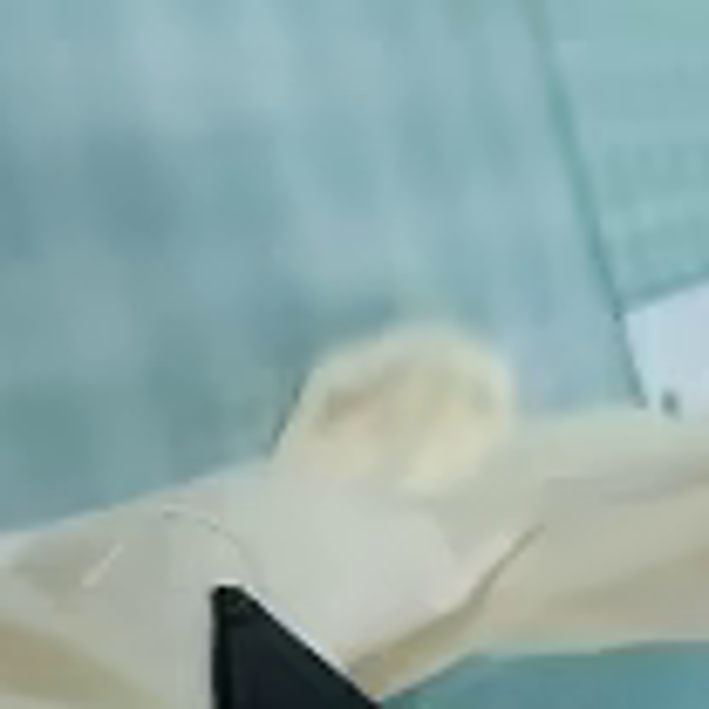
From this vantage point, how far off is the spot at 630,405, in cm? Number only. 87.1
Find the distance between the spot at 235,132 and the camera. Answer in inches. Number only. 26.2
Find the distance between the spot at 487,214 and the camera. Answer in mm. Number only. 806
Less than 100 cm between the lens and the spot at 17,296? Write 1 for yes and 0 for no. 1
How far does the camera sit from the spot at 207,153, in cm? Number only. 64.9
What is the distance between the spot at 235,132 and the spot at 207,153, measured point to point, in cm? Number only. 2.2
